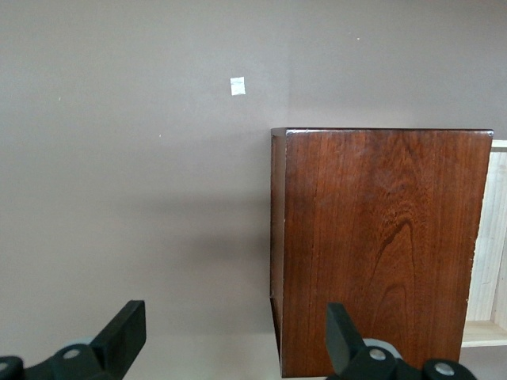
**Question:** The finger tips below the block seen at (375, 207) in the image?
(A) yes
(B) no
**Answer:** (A)

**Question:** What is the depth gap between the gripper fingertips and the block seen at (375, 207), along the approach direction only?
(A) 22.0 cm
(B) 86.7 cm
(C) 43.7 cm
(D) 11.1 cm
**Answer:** (A)

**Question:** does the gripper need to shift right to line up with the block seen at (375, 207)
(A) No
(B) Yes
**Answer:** (B)

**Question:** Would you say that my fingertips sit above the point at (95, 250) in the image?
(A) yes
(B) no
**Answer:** (B)

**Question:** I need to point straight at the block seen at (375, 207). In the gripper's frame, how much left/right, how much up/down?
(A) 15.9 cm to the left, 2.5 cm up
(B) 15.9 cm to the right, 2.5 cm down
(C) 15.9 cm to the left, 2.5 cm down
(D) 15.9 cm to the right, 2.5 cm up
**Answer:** (D)

